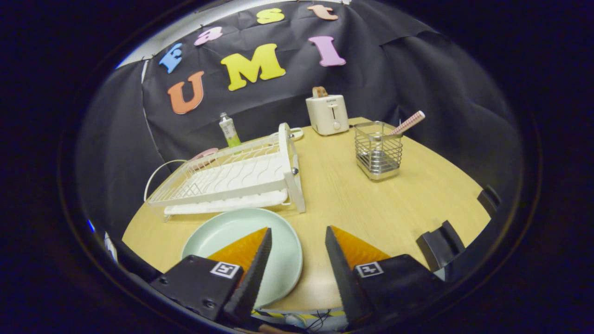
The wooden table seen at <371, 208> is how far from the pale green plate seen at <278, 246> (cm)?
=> Approx. 15.2 cm
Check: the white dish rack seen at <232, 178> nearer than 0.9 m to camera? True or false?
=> True
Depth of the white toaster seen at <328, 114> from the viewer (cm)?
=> Approx. 49.1 cm
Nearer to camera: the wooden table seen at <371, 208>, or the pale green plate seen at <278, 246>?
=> The pale green plate
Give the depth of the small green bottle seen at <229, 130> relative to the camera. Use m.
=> Approx. 0.575 m
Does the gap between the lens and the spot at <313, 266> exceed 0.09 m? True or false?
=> True
